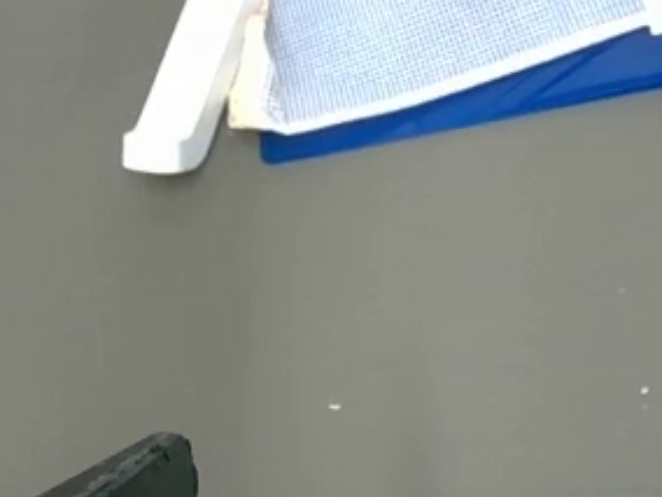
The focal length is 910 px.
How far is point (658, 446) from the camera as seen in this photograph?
34.4 centimetres

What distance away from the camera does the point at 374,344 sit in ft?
1.30

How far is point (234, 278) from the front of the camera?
0.43 m

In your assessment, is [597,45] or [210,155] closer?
[597,45]

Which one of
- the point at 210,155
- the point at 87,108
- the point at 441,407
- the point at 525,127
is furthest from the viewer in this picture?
the point at 87,108

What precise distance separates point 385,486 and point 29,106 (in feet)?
0.95

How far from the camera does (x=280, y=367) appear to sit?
1.331 ft

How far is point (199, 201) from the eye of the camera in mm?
457

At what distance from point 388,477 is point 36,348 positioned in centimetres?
18.4

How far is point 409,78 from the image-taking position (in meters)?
0.45

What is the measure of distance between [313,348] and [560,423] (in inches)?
4.48

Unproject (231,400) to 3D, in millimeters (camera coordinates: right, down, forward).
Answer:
(-43, 67, 405)

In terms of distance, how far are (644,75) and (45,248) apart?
0.30 meters

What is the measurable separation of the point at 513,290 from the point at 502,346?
26 mm

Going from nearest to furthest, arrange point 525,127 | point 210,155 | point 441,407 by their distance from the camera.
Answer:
point 441,407, point 525,127, point 210,155

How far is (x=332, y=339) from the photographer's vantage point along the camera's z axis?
0.41 metres

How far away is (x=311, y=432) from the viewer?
388 mm

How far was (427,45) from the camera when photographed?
45.4 centimetres

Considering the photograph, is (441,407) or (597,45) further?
(597,45)

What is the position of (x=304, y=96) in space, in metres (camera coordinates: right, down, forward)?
(-0.012, -0.073, 0.456)

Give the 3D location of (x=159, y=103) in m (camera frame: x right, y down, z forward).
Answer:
(-0.080, -0.068, 0.458)

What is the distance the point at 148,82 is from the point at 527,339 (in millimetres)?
248
